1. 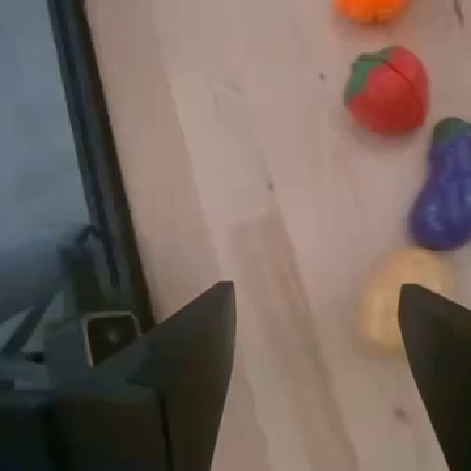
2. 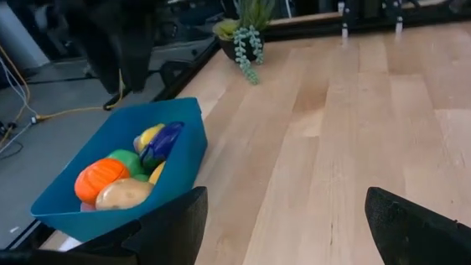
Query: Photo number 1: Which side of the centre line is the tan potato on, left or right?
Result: Right
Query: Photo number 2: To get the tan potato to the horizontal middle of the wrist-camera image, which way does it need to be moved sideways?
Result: Right
